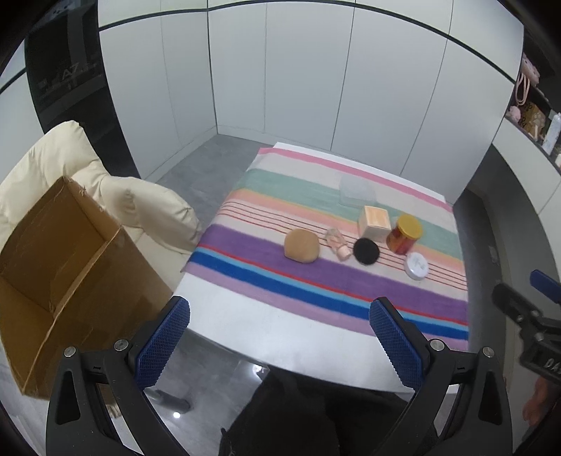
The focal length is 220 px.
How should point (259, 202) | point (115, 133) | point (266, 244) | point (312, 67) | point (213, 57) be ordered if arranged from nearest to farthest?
point (266, 244), point (259, 202), point (115, 133), point (312, 67), point (213, 57)

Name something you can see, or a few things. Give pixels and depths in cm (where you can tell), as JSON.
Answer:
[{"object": "cream padded chair", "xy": [147, 207], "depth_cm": 36.9}, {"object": "white table", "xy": [267, 326], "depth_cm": 29.9}, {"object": "open cardboard box", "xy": [60, 281]}]

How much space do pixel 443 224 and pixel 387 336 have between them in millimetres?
525

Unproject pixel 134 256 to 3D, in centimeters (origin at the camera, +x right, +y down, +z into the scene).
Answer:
(-16.9, 2.3, 20.9)

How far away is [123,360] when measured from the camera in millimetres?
52

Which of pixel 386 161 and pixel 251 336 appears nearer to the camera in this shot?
pixel 251 336

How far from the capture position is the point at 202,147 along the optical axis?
4.616 ft

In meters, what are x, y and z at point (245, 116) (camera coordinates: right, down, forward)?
(-0.234, -0.838, 1.320)

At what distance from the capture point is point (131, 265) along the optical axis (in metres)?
0.210

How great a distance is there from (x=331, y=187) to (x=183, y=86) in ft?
3.912

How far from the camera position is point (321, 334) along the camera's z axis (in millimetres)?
294

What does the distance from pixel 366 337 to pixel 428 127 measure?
1.138 m

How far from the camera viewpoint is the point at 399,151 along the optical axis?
40.82 inches

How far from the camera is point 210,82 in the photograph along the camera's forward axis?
116.8 centimetres

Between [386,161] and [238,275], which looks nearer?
[238,275]

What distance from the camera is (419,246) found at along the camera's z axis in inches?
15.57

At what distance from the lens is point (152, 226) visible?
15.77 inches

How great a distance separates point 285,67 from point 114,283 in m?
1.287
